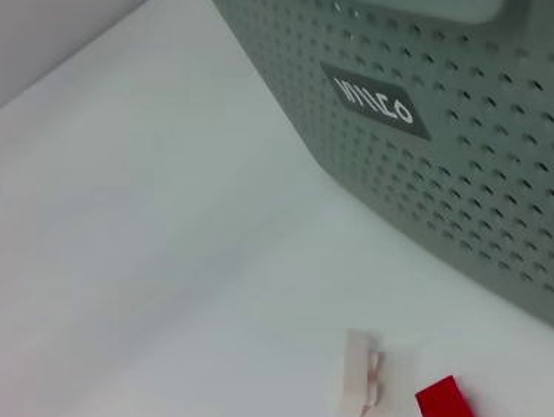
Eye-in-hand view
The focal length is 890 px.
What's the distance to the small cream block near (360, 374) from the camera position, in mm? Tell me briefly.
The z-distance from the camera to the small cream block near (360, 374) is 343 mm.
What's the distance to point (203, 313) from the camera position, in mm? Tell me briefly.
The z-distance from the camera to point (203, 313) is 435 mm.
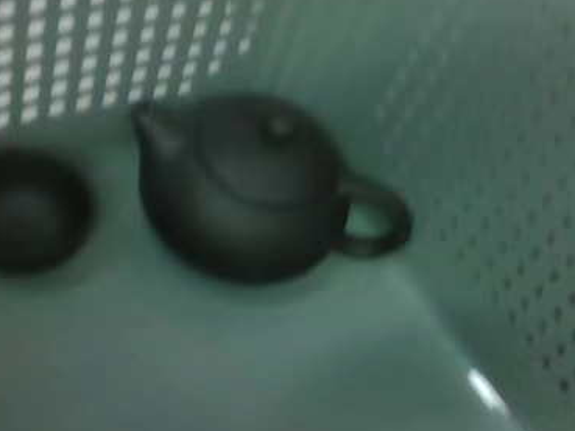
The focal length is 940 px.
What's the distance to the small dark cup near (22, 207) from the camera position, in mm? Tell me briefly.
The z-distance from the camera to the small dark cup near (22, 207) is 337 mm.
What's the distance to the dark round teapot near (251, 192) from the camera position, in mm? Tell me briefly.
The z-distance from the camera to the dark round teapot near (251, 192) is 325 mm.
